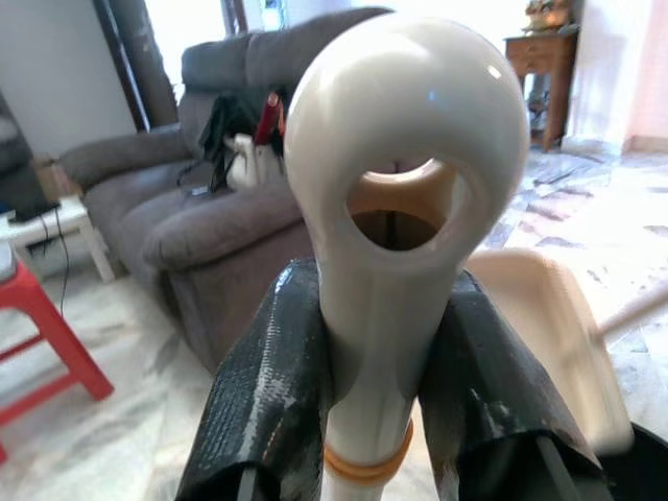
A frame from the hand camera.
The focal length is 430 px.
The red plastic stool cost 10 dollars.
How much extra distance from the camera does the spot at (247,216) have compared with the spot at (400,324) in metres? Tell me briefly.
Roughly 0.879 meters farther from the camera.

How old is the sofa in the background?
I can't tell the sofa's age from this photo.

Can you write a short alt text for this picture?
A gripper with dark fingers holds a glossy cream handle with a hole in its rounded end, in a living room with a sofa and a marble floor.

What's the length of the vector from the spot at (238,204) to the point seen at (403,189) in metres? Tell me briefly.
Around 0.942 meters.

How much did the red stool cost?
The red stool cost 10 dollars.

Looking at this photo, is the point seen at (403,189) or the spot at (652,340) farther from where the picture was taken? Tell me briefly.
The spot at (652,340), by depth.

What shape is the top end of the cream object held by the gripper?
It is rounded and bulbous, with a hole through it.

Report the depth value at the spot at (160,231). Give it in metres. Tell me briefly.
Maybe 0.918 meters.

